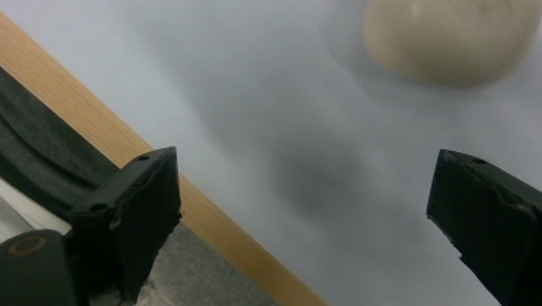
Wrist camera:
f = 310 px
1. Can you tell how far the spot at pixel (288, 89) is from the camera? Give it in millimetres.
~127 millimetres.
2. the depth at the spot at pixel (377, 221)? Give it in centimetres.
~14.4 centimetres.
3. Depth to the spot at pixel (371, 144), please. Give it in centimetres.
~13.2 centimetres.
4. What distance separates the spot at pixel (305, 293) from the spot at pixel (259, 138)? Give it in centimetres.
~9.6 centimetres.
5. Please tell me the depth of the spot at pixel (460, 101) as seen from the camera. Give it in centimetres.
~12.4 centimetres.
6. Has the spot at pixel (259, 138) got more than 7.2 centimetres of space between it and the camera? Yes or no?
Yes.
